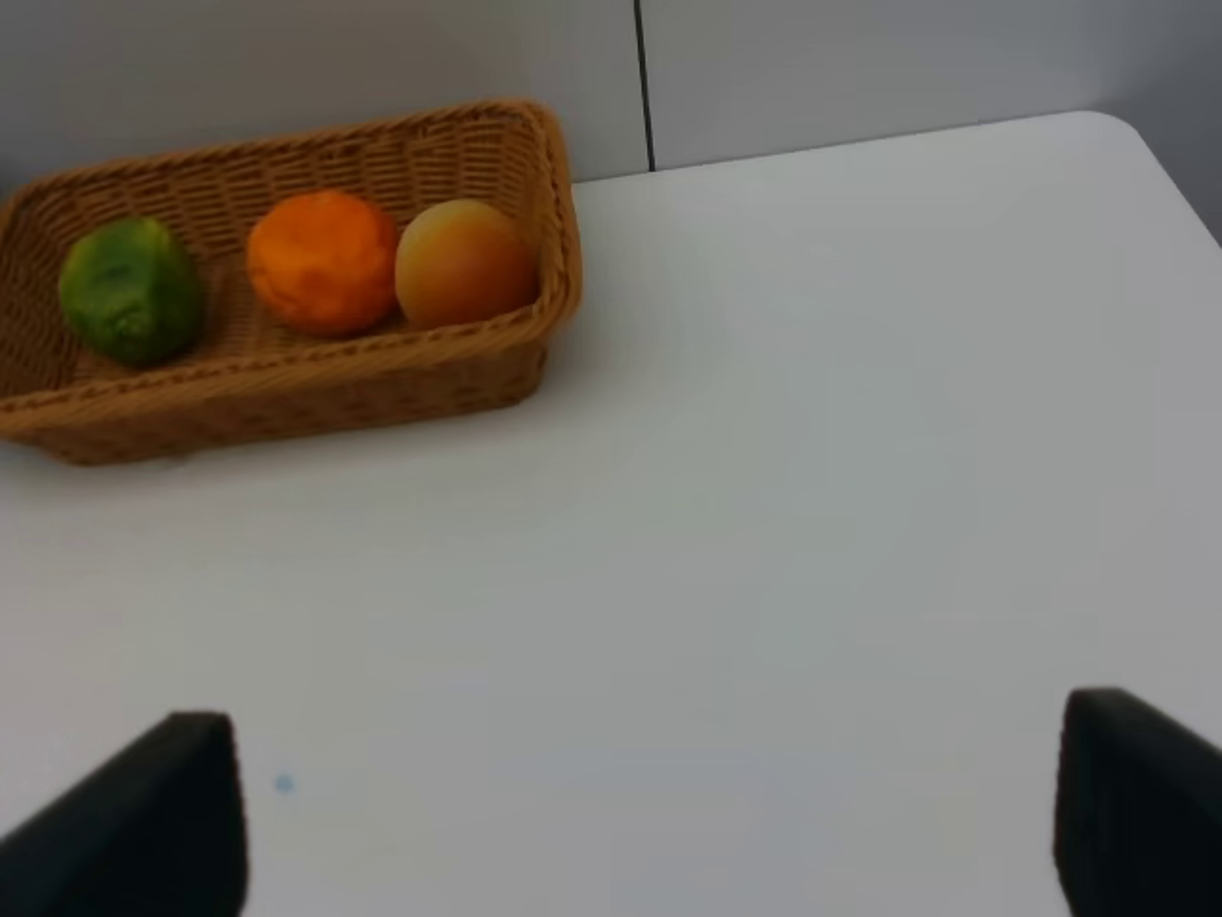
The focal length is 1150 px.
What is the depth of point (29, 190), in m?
0.609
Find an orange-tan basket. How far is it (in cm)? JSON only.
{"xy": [287, 392], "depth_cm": 49.9}
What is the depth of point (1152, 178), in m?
0.623
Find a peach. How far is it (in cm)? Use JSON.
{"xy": [463, 264], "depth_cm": 51.8}
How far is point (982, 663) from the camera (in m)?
0.431
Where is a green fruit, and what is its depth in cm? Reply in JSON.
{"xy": [128, 287], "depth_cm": 54.5}
